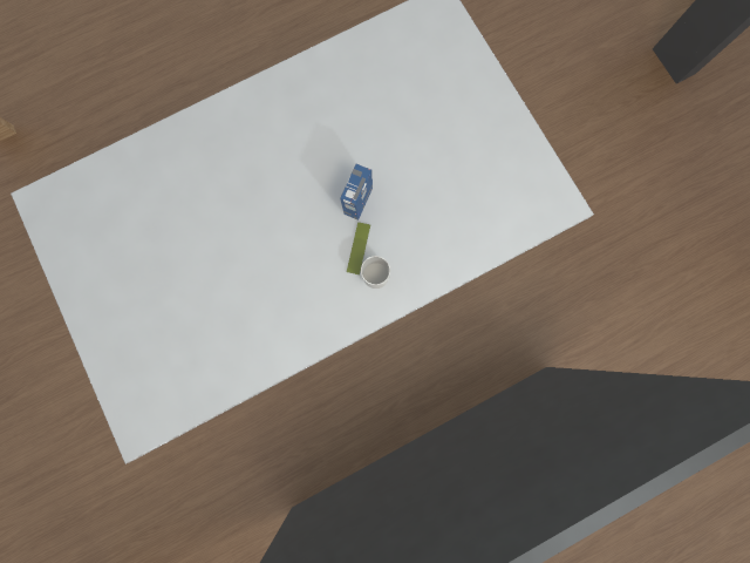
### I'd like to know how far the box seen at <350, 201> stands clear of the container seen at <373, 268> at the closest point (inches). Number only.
3

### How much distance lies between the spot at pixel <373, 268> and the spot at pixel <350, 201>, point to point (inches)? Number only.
6

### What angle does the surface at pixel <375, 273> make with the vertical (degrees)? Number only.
90

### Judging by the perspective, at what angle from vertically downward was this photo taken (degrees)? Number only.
9

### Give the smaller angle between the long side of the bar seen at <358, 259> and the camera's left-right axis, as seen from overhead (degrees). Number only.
78

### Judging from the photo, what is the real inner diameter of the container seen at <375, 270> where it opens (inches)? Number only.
2

